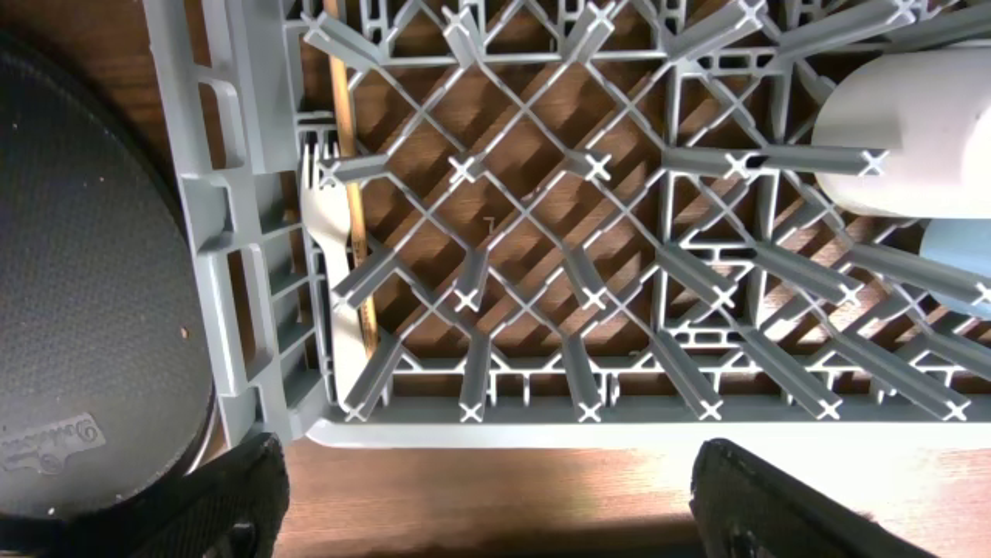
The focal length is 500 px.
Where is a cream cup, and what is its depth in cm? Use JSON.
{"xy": [914, 126], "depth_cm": 19.5}
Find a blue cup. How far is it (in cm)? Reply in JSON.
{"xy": [959, 254], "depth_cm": 24.7}
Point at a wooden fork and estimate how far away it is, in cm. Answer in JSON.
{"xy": [330, 217], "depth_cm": 27.4}
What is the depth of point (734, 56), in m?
0.25
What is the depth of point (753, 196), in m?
0.28
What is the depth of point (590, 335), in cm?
31.0
